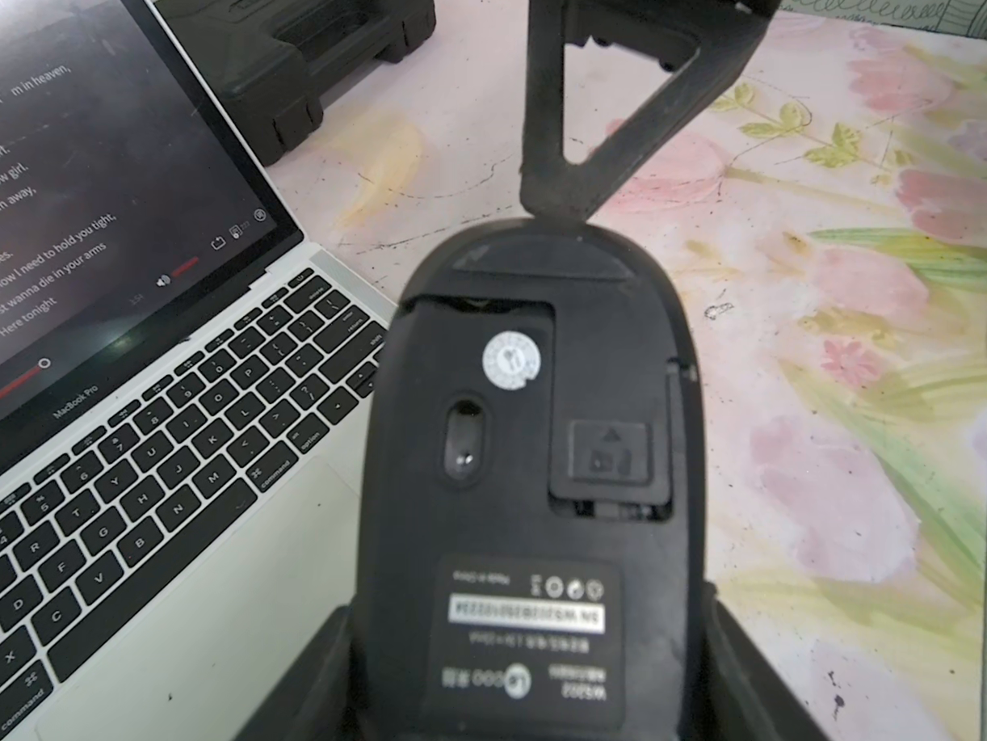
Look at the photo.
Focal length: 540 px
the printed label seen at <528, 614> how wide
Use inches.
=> About 1.1 in.
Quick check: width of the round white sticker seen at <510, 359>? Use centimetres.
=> About 1.0 cm.
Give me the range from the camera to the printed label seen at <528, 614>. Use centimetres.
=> About 8.0 cm.
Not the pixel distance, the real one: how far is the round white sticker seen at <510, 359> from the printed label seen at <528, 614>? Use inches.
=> About 1.5 in.
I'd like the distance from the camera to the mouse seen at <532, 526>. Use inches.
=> About 3.3 in.
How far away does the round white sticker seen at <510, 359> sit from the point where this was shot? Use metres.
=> About 0.094 m.
